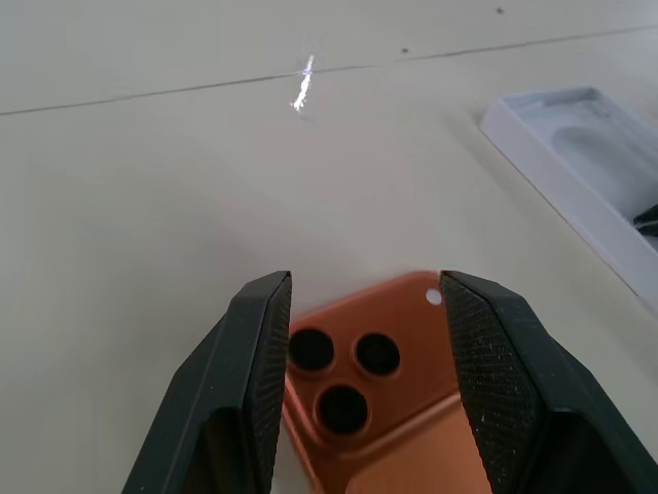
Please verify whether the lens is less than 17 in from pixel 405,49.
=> yes
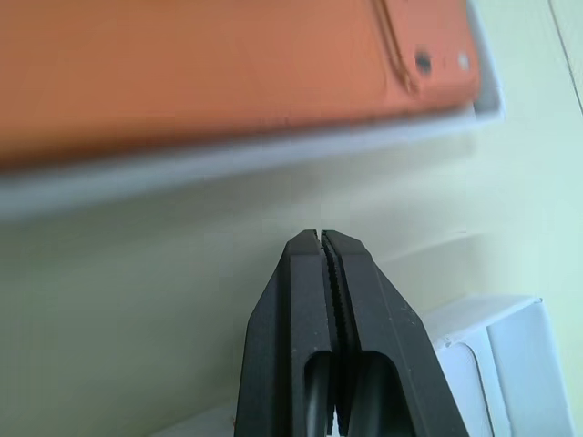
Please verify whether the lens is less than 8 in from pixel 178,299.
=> yes
